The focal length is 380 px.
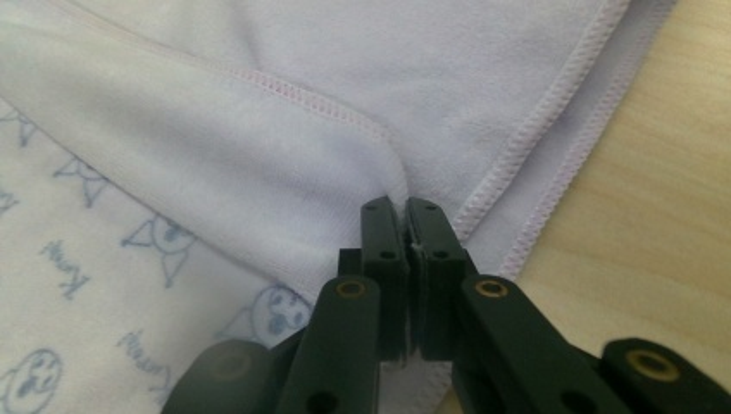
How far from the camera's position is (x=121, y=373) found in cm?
10.2

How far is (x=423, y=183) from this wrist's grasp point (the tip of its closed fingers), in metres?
0.019

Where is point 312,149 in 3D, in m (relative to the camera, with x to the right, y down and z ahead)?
(-0.017, -0.019, 0.123)

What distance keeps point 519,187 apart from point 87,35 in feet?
0.693

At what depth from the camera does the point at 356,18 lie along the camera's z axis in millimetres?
165

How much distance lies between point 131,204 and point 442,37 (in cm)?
13.5

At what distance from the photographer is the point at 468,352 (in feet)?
0.232

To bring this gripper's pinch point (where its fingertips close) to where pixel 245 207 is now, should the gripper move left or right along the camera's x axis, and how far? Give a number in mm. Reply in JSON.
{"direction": "left", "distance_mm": 48}

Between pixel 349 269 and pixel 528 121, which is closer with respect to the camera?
pixel 349 269

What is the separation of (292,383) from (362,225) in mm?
46

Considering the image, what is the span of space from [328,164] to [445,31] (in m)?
0.073

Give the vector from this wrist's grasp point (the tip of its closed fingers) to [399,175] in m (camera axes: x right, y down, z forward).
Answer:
(0.002, -0.016, 0.001)

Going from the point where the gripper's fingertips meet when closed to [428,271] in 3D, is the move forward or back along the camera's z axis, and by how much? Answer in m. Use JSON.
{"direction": "back", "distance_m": 0.037}

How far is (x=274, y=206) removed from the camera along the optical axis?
123 mm

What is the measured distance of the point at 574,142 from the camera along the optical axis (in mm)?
118

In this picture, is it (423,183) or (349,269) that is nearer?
(349,269)

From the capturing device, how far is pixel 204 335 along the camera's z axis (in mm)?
106

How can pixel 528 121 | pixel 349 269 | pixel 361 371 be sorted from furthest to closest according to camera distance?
pixel 528 121, pixel 349 269, pixel 361 371

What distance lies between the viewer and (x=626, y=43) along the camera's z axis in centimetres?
13.7

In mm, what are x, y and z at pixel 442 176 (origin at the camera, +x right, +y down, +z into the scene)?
(25, -9, 119)

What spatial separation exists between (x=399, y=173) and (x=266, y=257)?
47 mm

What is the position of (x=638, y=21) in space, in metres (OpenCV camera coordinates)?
(0.105, -0.071, 0.143)

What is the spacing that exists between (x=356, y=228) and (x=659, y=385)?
0.077 meters

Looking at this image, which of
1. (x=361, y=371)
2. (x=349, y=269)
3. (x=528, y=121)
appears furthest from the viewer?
(x=528, y=121)

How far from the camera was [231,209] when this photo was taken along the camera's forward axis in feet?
0.407

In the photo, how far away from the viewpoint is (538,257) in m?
0.112
